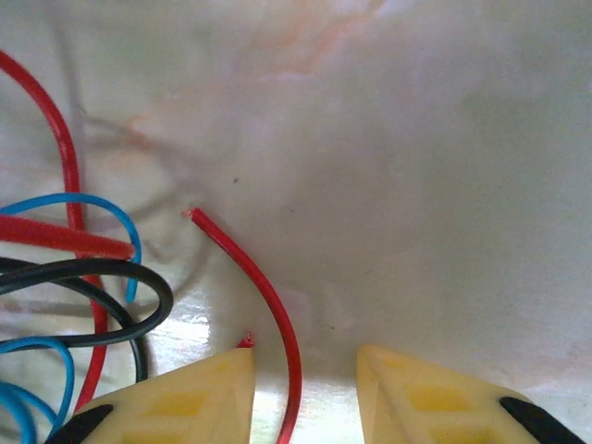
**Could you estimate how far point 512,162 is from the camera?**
About 8.1 centimetres

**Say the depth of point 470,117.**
About 7.9 centimetres

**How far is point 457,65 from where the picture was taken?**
About 7.7 centimetres

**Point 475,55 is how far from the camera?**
About 7.7 centimetres

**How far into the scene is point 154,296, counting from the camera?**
About 9.6 centimetres

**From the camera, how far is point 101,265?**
About 7.4 centimetres

